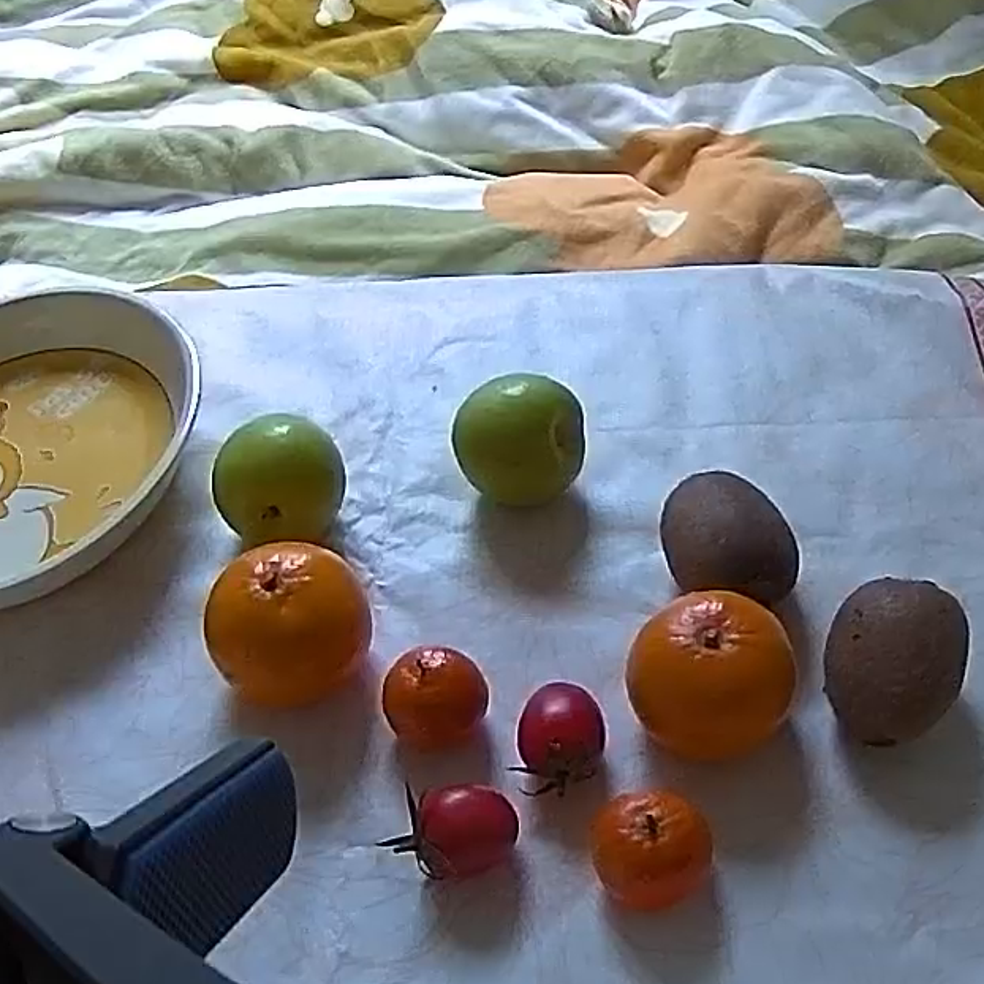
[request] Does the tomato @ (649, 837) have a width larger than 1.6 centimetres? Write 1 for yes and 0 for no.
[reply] 1
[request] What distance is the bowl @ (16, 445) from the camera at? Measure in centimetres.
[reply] About 50.1 centimetres
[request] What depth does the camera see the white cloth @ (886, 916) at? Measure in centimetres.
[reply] About 36.7 centimetres
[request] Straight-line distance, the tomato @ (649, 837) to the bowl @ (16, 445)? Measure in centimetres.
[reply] About 35.8 centimetres
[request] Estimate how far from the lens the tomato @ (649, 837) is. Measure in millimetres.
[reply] About 356 millimetres
